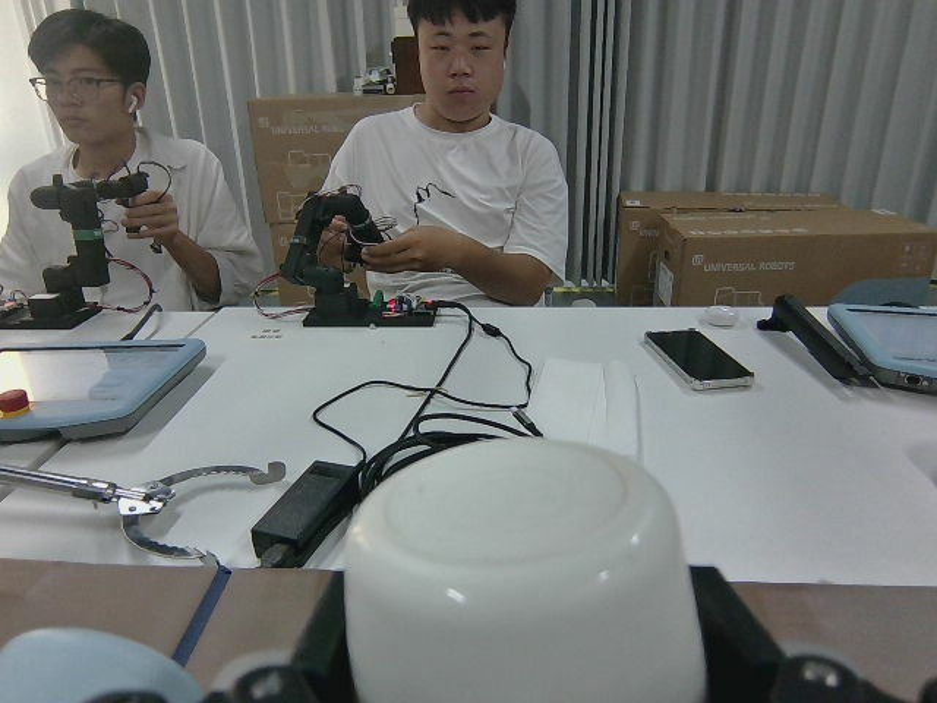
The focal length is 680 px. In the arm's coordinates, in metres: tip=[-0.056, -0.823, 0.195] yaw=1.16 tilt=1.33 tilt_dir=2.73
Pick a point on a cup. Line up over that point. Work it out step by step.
Cup: pixel (520, 588)
Spot straight below the gripper: (521, 596)
Gap right in the image ≈ -0.004 m
Gap up in the image ≈ -0.042 m
Image right, in the arm's axes = (cos(yaw), sin(yaw)) = (cos(1.16), sin(1.16)) = (0.399, 0.917)
Image up, in the arm's axes = (-sin(yaw), cos(yaw)) = (-0.917, 0.399)
Move = gap right × image right + gap up × image up = -0.004 × (0.399, 0.917) + (-0.042) × (-0.917, 0.399) = (0.037, -0.020) m
Goal = tip + move = (-0.056, -0.823) + (0.037, -0.020) = (-0.019, -0.843) m
Length of the move = √(0.037² + (-0.020)²) = 0.042 m
Lined up to begin with (within 0.02 m)? 0.042 ≥ 0.02, so no
